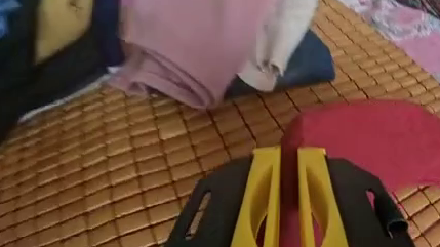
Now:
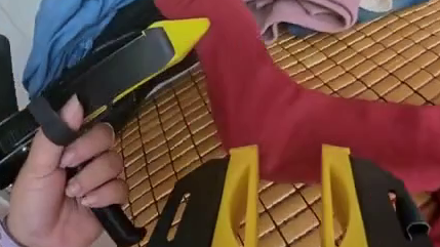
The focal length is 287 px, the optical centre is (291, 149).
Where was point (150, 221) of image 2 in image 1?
out of view
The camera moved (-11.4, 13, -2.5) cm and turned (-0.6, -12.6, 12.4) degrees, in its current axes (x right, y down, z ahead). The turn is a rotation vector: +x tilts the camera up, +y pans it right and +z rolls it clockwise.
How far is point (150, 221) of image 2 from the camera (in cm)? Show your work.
In image 1: out of view, so can't triangulate
Depth by eye ≈ 31.7 cm
